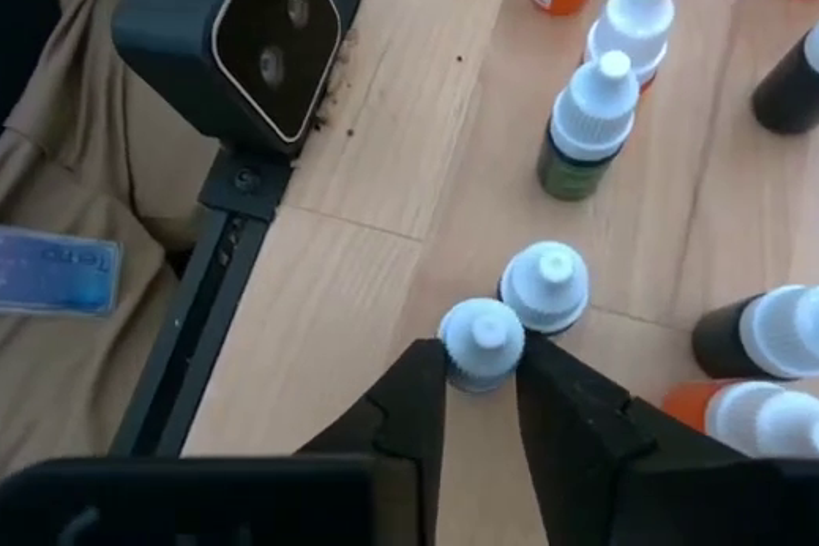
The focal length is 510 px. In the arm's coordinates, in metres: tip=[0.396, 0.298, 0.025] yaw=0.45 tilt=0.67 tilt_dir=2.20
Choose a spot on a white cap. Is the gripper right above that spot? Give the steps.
White cap: at (545, 278)
Spot straight below the gripper: (479, 351)
Offset right in the picture ~ 0.013 m
Offset up in the picture ~ 0.010 m
Picture right, in the arm's axes = (cos(yaw), sin(yaw)) = (cos(0.45), sin(0.45)) = (0.900, 0.435)
Picture up, in the arm's axes = (-sin(yaw), cos(yaw)) = (-0.435, 0.900)
Move = offset right * picture right + offset up * picture up = 0.013 * (0.900, 0.435) + 0.010 * (-0.435, 0.900) = (0.007, 0.015) m
Goal = tip + move = (0.396, 0.298) + (0.007, 0.015) = (0.403, 0.313) m
Length of the move = sqrt(0.007**2 + 0.015**2) = 0.017 m
Lined up (within 0.02 m)? 0.017 < 0.02, so yes
